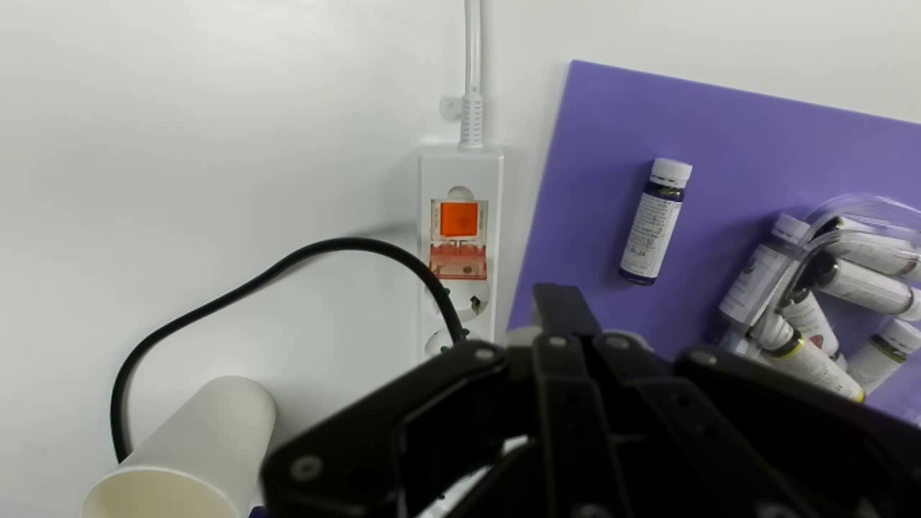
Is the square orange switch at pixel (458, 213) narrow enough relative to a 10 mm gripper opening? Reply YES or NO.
NO
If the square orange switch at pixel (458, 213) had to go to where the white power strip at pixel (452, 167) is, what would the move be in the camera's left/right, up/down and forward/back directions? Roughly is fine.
4 mm left / 25 mm up / 10 mm back
